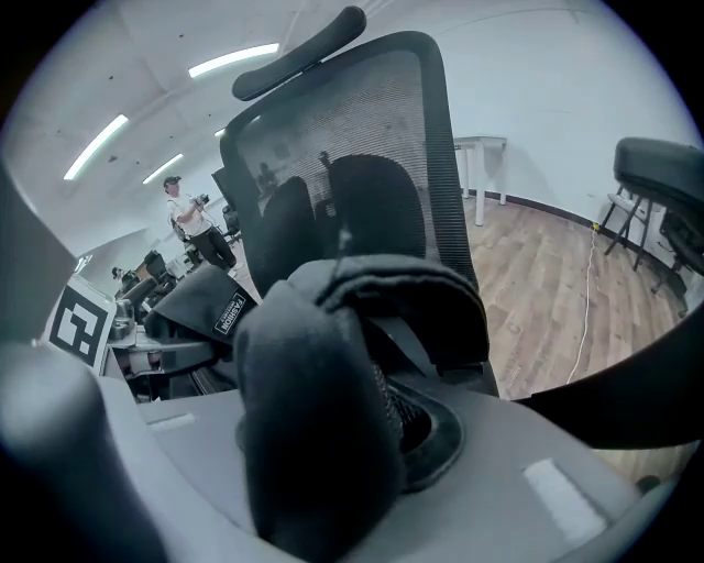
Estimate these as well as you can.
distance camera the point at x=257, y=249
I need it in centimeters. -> Close to 32.8 centimeters.
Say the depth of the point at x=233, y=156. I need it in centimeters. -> Around 30.0 centimeters.
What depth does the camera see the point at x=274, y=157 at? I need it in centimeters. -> Roughly 28.3 centimeters from the viewpoint.
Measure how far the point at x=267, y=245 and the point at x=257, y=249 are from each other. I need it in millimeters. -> Roughly 30 millimeters in a straight line.
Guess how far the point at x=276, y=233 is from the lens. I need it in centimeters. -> I'd say 30.7 centimeters.
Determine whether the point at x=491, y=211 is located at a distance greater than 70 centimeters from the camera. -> yes
